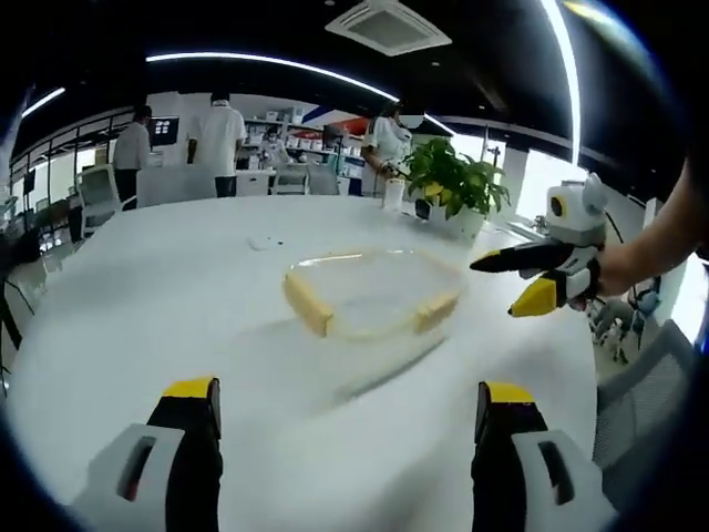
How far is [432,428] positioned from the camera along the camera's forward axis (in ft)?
0.49

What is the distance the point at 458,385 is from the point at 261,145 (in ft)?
17.50

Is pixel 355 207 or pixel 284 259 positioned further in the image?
pixel 355 207

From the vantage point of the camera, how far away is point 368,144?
1373mm

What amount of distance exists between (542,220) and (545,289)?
15.278ft

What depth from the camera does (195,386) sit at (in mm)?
80

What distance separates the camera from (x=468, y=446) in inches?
5.16

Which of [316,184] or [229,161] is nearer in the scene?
[229,161]

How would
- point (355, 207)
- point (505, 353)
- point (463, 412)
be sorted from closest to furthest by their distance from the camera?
point (463, 412)
point (505, 353)
point (355, 207)

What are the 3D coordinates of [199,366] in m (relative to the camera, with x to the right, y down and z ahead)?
(-0.132, 0.080, 0.163)

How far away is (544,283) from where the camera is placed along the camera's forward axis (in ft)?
0.48

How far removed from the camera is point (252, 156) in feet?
14.15

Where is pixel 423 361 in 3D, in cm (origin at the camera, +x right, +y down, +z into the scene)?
(7.4, 8.8, 21.8)

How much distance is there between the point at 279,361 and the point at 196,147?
254.5cm

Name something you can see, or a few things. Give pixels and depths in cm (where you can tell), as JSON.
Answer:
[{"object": "white table", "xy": [155, 288], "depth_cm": 23.8}, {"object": "clear plastic container", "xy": [370, 294]}, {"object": "potted green plant", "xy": [453, 177], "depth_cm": 64.6}]

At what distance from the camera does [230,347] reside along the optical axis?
19.3cm

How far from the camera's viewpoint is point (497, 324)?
30.0cm

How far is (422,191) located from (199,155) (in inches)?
87.98
